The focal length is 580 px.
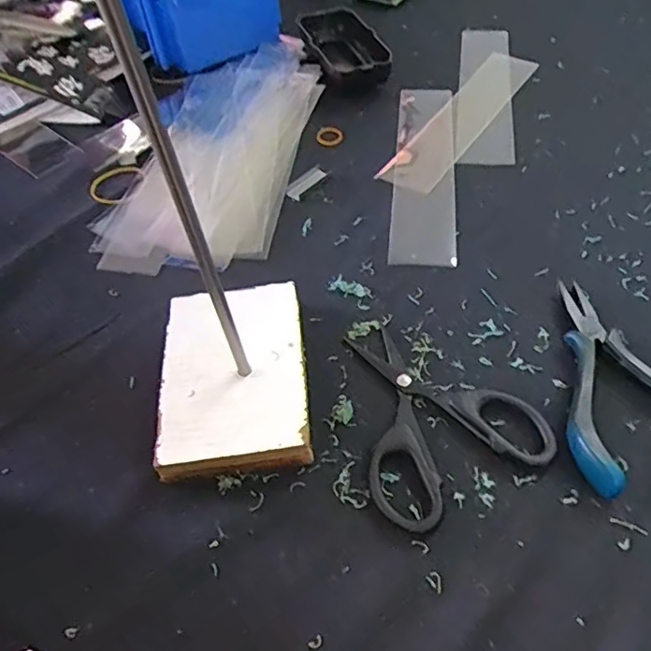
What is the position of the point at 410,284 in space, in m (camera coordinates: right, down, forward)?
(0.049, -0.024, 0.337)

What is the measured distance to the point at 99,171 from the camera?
0.411 metres

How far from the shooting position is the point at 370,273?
34.4 centimetres

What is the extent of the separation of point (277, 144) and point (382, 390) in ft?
0.737

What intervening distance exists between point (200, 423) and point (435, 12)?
18.98 inches

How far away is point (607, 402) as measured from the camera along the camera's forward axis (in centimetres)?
27.3

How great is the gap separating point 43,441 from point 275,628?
14.8 cm

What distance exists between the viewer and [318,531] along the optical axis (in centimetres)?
25.0

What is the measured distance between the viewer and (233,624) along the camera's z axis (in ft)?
0.741

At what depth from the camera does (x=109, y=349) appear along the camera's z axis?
318 millimetres

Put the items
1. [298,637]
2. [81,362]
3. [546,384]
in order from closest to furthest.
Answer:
[298,637], [546,384], [81,362]

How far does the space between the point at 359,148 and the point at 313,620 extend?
0.312 metres

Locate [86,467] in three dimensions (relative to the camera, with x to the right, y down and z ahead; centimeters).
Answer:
(-11.2, 6.6, 27.2)

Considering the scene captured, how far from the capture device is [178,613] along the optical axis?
231mm

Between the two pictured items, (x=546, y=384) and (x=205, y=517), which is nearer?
(x=205, y=517)

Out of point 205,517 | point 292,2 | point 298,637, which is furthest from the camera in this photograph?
point 292,2

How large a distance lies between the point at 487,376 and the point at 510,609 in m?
0.110

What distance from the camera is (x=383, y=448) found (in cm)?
26.6

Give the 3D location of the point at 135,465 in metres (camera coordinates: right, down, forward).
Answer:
(-0.089, 0.066, 0.272)

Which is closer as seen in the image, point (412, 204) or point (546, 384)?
point (546, 384)

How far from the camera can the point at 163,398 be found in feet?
0.904

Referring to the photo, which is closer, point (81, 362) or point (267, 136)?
point (81, 362)

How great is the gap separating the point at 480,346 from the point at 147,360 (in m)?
0.177
